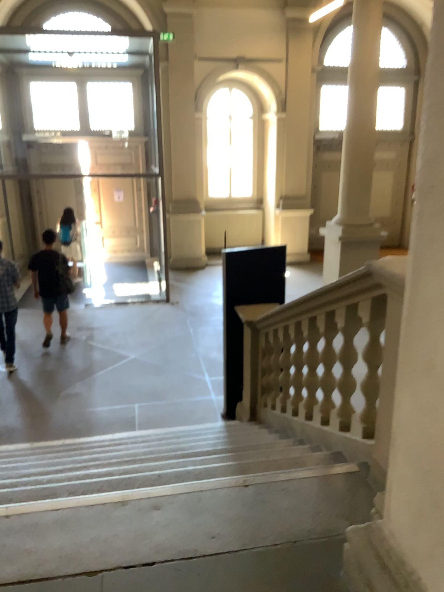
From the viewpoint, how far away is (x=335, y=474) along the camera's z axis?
2.31 metres

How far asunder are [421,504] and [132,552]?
1094 mm

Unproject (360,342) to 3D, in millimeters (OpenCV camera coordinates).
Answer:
(737, 278, 2605)

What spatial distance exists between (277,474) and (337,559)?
1.84 feet

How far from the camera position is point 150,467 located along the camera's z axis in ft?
9.22

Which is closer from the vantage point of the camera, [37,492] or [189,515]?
[189,515]

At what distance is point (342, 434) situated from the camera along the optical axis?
2.80m

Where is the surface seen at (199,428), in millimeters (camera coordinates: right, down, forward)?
(-178, 1113, 3973)

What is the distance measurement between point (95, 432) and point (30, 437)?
1.81ft

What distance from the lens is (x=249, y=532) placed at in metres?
1.96

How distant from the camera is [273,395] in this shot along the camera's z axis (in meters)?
4.25

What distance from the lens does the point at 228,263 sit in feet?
16.2

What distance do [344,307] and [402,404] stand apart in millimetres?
1274

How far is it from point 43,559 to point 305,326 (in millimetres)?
2082

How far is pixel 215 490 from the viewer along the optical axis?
2.21 m

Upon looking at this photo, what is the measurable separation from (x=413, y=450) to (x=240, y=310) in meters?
3.25

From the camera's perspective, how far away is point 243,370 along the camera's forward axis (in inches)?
191

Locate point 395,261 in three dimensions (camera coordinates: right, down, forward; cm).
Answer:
(68, -11, 194)

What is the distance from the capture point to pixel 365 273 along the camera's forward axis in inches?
90.4
